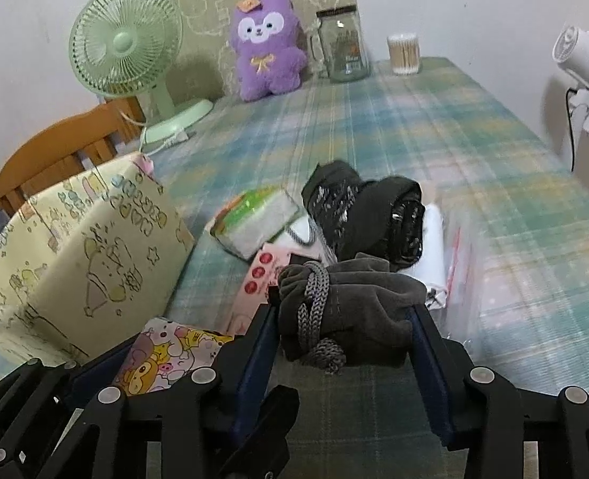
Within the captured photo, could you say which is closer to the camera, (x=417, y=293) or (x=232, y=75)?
(x=417, y=293)

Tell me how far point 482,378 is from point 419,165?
250 millimetres

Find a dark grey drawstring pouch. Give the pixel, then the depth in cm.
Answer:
(350, 315), 11.0 cm

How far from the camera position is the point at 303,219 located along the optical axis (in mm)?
231

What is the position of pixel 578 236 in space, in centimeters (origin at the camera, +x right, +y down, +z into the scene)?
(20.1, -0.1, 16.9)

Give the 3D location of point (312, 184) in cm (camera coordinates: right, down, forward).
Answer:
(1.2, -3.6, 21.6)

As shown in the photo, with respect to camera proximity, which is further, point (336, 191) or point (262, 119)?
point (262, 119)

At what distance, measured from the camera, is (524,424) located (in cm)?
5.5

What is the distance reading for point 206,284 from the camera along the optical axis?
24.9 cm

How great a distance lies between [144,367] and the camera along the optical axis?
12.9 centimetres

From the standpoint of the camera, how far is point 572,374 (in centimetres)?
11.3

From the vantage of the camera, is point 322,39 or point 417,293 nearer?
point 417,293

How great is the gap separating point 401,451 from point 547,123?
0.862 m

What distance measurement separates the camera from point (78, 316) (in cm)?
15.2

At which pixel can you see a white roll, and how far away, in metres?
(434,247), 0.157 metres

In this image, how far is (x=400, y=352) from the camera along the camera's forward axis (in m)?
0.105

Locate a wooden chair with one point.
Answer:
[62,150]

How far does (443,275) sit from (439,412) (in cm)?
9.4

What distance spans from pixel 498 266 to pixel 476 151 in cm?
15.0

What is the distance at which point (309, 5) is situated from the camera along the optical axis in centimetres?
54.4
